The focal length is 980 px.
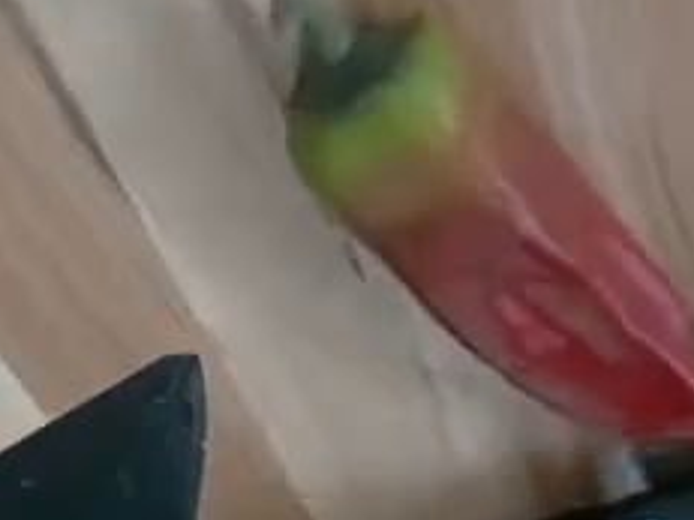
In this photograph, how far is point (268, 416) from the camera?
24.5cm

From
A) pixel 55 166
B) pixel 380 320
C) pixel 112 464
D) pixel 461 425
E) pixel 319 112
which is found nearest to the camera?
pixel 112 464

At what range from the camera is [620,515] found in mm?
254

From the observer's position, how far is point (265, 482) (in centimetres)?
25.9

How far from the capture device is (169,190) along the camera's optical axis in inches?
8.04

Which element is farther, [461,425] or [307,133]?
[461,425]

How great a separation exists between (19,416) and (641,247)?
0.487ft

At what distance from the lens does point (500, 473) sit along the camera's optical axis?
268 millimetres

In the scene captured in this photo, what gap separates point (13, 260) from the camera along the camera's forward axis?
0.210 meters

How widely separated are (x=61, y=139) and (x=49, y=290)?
0.124 feet

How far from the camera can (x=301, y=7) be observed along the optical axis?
18.4cm

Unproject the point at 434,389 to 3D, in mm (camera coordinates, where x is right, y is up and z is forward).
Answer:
(22, -32, 246)

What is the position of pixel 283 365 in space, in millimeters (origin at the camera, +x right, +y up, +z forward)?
(-15, -25, 236)

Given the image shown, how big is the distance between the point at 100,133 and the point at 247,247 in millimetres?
40

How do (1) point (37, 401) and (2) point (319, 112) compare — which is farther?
(1) point (37, 401)

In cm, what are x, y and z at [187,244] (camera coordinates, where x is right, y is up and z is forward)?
(-3.4, 0.3, 21.3)

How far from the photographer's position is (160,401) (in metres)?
0.092

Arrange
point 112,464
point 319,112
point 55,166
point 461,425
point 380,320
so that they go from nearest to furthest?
1. point 112,464
2. point 319,112
3. point 55,166
4. point 380,320
5. point 461,425

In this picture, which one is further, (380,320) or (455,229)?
(380,320)

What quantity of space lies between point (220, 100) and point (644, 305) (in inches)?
3.78

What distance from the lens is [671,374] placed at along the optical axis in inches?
8.13

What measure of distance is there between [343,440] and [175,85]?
107mm

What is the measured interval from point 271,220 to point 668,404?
96 mm
